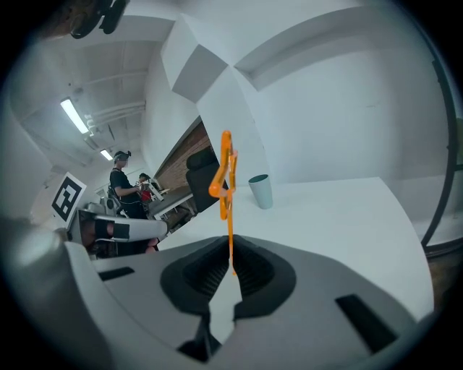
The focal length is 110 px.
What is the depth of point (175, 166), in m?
2.115
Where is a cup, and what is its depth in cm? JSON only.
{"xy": [261, 190], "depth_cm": 37.3}
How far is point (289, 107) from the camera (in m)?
0.498
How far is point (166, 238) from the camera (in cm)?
43.6
